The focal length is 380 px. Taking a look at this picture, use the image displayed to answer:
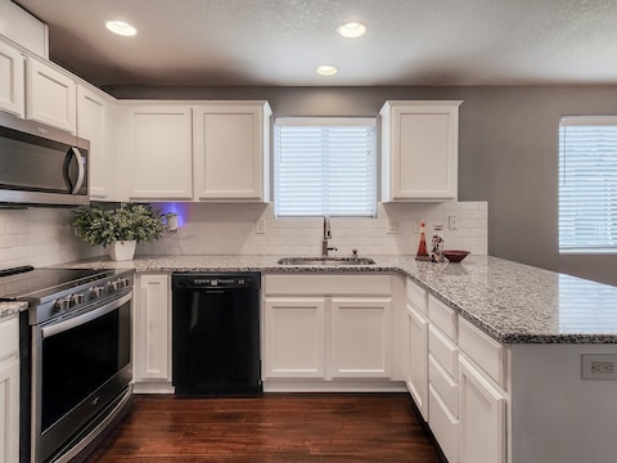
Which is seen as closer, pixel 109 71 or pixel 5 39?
pixel 5 39

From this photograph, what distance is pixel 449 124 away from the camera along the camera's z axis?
294 centimetres

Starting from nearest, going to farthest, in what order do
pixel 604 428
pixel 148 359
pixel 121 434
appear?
1. pixel 604 428
2. pixel 121 434
3. pixel 148 359

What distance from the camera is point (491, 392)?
1.24 m

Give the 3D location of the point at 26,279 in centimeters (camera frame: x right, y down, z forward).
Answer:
(-150, 26, 197)

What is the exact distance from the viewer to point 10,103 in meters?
1.83

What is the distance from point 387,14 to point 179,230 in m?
2.26

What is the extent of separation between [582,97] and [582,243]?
4.15ft

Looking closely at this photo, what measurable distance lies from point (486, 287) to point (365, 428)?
3.57 feet

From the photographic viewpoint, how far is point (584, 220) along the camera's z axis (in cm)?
335

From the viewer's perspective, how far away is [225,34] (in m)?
2.31

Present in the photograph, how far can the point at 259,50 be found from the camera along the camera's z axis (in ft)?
8.35

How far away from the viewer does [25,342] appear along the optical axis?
5.06 ft

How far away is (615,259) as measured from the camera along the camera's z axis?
331 cm

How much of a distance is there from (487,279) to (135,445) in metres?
2.11

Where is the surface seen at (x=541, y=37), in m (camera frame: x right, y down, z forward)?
(1.47, -1.22, 2.41)

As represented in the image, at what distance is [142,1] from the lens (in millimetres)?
1973

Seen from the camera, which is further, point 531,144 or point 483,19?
point 531,144

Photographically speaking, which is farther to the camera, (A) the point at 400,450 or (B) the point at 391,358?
(B) the point at 391,358

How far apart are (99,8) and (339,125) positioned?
1.92 metres

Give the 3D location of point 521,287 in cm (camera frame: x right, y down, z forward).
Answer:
(100, 26, 180)

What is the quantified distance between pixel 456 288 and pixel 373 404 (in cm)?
114

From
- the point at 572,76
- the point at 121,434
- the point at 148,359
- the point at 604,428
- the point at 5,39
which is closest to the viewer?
the point at 604,428
